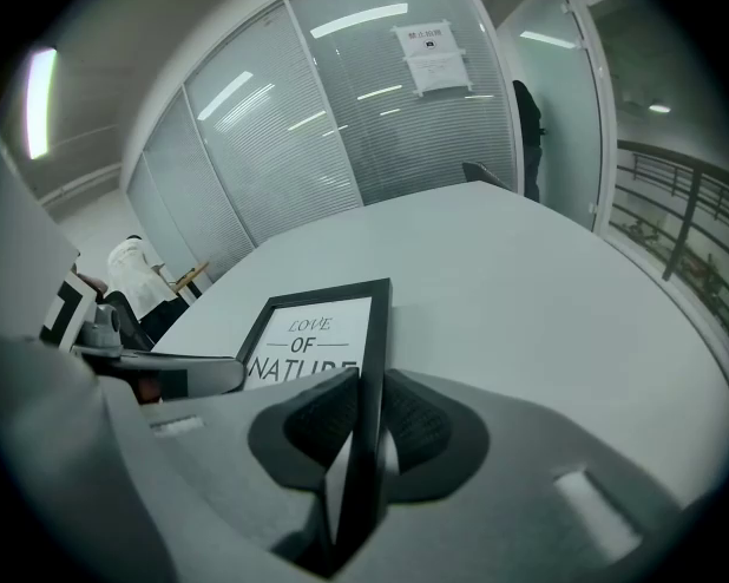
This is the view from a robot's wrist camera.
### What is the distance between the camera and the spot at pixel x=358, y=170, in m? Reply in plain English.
Along the camera's viewing axis, the spot at pixel x=358, y=170 is 1.030 m out.

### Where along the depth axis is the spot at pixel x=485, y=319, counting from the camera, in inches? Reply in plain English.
From the viewpoint of this photo, the spot at pixel x=485, y=319 is 5.8 in away.

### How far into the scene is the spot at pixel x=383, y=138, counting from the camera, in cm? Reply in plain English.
The spot at pixel x=383, y=138 sits 87.8 cm from the camera.

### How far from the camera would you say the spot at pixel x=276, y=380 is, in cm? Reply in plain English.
From the lens, the spot at pixel x=276, y=380 is about 13.9 cm away.

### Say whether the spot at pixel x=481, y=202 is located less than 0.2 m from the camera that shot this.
No.

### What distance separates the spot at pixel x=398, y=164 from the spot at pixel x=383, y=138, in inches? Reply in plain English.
As the crow flies, the spot at pixel x=398, y=164 to the spot at pixel x=383, y=138 is 7.3 in.

